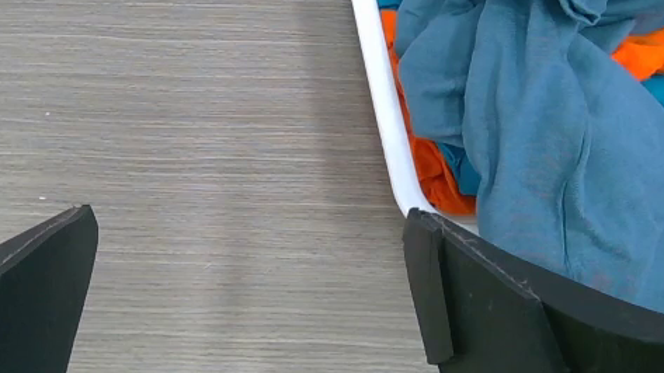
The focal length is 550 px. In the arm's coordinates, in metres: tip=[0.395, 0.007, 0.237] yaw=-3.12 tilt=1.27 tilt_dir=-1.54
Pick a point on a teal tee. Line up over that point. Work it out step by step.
Teal tee: at (539, 34)
Where the gripper would land: (257, 319)
Offset right in the picture: about 0.133 m
Offset up in the picture: about 0.114 m
Picture right, in the arm's axes = (cos(yaw), sin(yaw)) = (cos(-3.12), sin(-3.12)) = (-1.000, -0.022)
Picture up, in the arm's axes = (-sin(yaw), cos(yaw)) = (0.022, -1.000)
Move = offset right * picture right + offset up * picture up = 0.133 * (-1.000, -0.022) + 0.114 * (0.022, -1.000) = (-0.130, -0.117) m
Goal = tip + move = (0.395, 0.007) + (-0.130, -0.117) = (0.265, -0.110) m
Distance to move = sqrt((-0.130)^2 + (-0.117)^2) = 0.175 m
Lined up before moving (within 0.02 m)? 0.175 >= 0.02, so no
